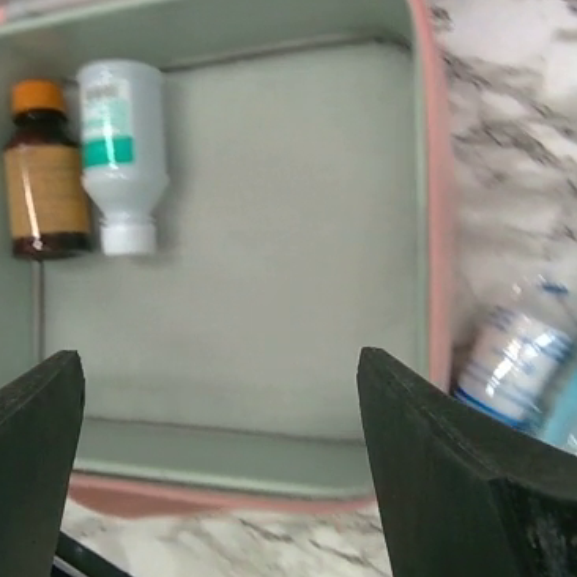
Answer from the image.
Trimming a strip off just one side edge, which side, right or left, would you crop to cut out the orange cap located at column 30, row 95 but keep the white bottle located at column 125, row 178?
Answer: Left.
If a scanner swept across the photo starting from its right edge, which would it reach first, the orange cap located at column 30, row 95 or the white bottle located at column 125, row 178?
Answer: The white bottle.
